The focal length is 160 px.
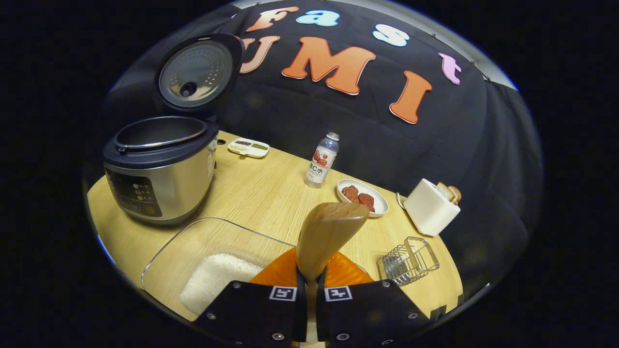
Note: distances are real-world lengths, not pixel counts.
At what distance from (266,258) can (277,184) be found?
0.263 m

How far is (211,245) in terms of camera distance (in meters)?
0.195

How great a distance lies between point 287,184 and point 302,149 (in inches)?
12.14

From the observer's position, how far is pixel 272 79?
1.843 feet

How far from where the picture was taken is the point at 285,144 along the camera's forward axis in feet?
2.349

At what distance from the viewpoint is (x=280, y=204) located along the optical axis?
0.369 meters

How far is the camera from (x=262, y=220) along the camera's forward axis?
0.299 metres

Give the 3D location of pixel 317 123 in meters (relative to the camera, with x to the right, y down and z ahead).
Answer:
(0.032, -0.269, 0.643)

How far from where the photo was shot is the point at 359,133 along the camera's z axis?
63.8 centimetres

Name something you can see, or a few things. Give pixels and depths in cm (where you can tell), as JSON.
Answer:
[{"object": "glass dish", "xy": [213, 251]}, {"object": "spoon", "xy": [331, 232]}, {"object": "table", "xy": [271, 193], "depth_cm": 39.3}]

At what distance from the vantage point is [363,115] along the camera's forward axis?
0.595 m

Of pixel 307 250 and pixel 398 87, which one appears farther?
pixel 398 87

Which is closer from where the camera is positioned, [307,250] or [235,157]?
[307,250]

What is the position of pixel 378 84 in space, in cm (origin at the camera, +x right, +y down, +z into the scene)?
(29.4, -45.4, 51.3)

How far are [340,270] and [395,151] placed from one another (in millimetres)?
705

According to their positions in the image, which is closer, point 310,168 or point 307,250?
point 307,250

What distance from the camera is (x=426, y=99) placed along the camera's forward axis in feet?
1.620

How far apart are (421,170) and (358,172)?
0.354 m
